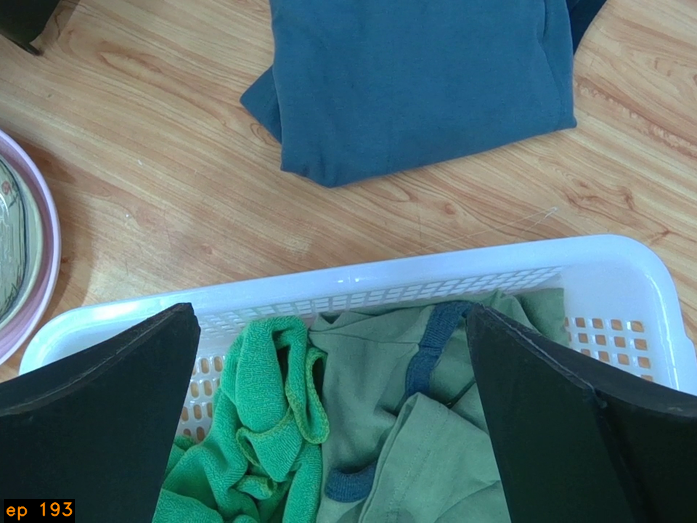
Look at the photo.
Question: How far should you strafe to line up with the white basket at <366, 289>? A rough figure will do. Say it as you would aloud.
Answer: Two centimetres to the right.

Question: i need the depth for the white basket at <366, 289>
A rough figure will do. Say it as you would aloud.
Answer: Twenty-five centimetres.

